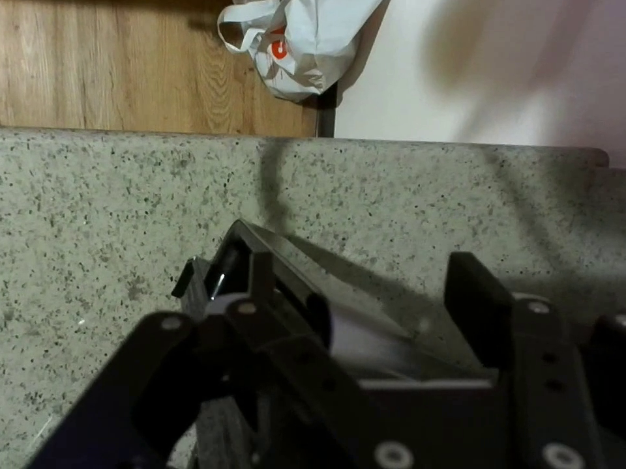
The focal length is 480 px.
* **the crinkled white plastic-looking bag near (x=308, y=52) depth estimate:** 0.853 m
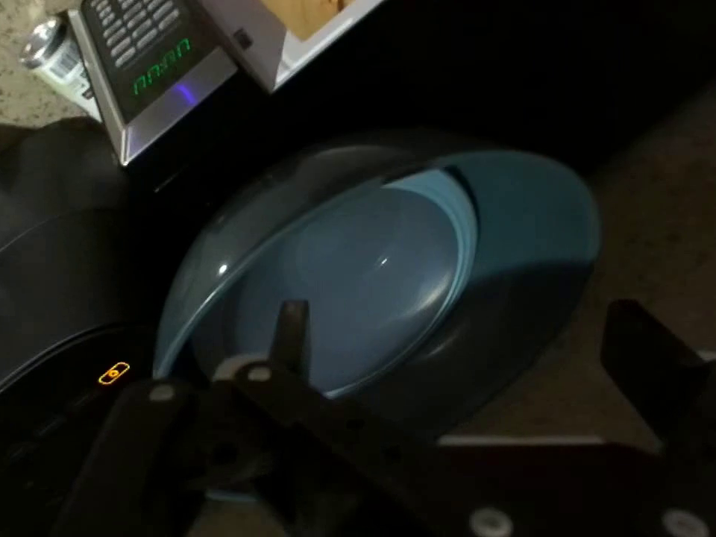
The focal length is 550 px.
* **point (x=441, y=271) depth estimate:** 0.417 m
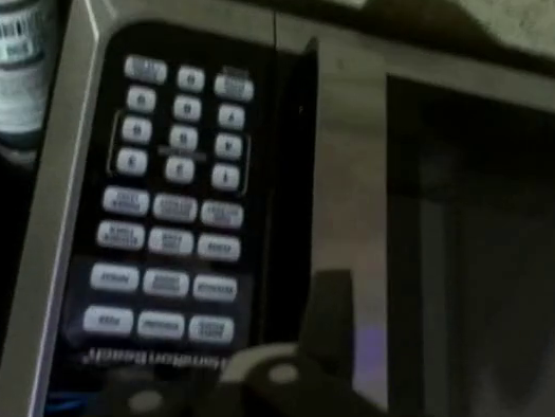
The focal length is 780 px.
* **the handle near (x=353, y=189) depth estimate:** 0.312 m
